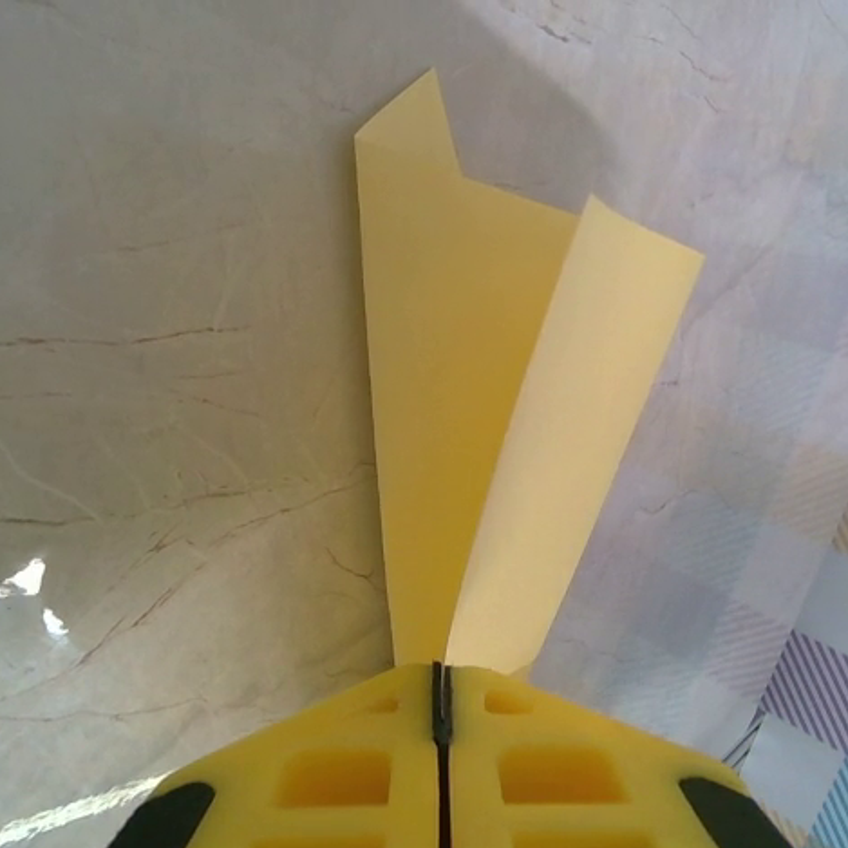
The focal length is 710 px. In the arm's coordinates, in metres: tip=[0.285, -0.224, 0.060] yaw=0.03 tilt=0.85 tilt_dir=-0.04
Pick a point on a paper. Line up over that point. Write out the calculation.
Paper: pixel (508, 389)
Going straight down, the gripper lands at: (245, 567)
Gap right in the image ≈ 0.060 m
Gap up in the image ≈ 0.013 m
Image right, in the arm's axes = (cos(yaw), sin(yaw)) = (cos(0.03), sin(0.03)) = (1.000, 0.030)
Image up, in the arm's axes = (-sin(yaw), cos(yaw)) = (-0.030, 1.000)
Move = gap right · image right + gap up · image up = 0.060 · (1.000, 0.030) + 0.013 · (-0.030, 1.000) = (0.060, 0.015) m
Target = tip + move = (0.285, -0.224) + (0.060, 0.015) = (0.345, -0.209) m
Length of the move = √(0.060² + 0.015²) = 0.062 m
Lined up before the move (within 0.02 m)? 0.062 ≥ 0.02, so no
